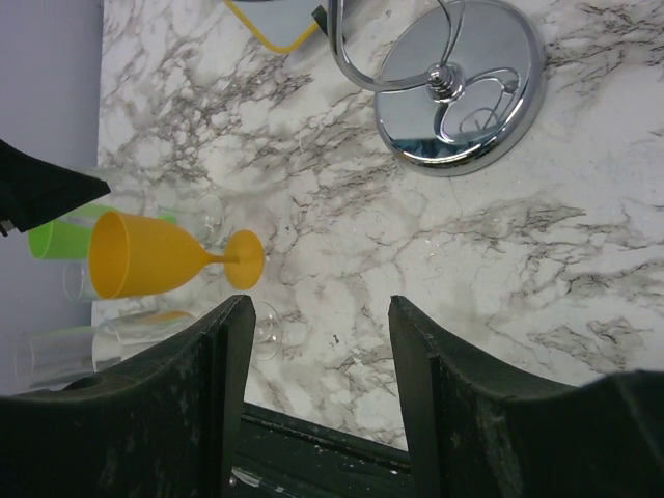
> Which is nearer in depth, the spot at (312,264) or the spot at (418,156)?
the spot at (418,156)
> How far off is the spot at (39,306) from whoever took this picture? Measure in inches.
approximately 29.2 inches
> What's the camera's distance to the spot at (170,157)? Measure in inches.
approximately 24.6 inches
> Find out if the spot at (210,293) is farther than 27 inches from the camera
no
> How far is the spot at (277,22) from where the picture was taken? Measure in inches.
approximately 16.7 inches
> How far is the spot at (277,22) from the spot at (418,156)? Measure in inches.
approximately 8.7 inches
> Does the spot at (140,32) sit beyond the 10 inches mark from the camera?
yes
